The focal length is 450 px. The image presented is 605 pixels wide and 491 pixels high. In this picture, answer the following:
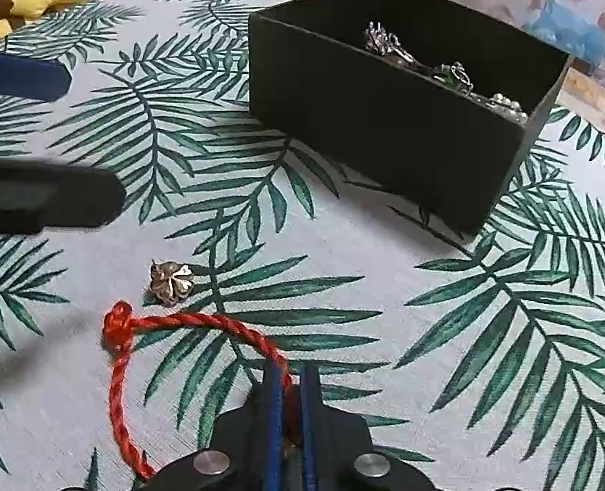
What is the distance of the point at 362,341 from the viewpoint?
14.1 cm

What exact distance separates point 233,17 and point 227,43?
2.31 inches

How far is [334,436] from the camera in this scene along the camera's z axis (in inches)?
3.50

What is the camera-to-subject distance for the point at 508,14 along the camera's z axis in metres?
1.672

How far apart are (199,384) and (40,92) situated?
0.143 metres

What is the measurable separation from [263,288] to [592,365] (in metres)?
0.127

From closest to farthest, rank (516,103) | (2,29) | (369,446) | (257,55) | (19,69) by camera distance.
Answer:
(369,446), (19,69), (257,55), (516,103), (2,29)

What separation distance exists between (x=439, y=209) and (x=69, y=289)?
14.8cm

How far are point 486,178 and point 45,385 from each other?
169 millimetres

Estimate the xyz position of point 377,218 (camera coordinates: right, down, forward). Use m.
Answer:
(0.030, -0.011, 0.180)

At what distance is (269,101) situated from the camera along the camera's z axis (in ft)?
0.678

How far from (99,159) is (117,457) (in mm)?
139

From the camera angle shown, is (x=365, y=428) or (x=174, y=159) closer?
(x=365, y=428)

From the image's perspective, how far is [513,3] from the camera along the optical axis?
162.7cm

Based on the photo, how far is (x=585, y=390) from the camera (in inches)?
5.19

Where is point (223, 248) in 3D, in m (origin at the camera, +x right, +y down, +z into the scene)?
(-0.029, 0.001, 0.163)

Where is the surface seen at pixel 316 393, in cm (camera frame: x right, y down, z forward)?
(0.4, 3.6, 10.4)

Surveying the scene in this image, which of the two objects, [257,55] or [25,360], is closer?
[25,360]

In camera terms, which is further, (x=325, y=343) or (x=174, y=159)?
(x=174, y=159)

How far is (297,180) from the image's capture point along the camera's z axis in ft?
0.629

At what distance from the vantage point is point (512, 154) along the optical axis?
0.142 meters

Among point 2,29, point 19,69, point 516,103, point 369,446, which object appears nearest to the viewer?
point 369,446

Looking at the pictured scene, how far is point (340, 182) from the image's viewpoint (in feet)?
0.633
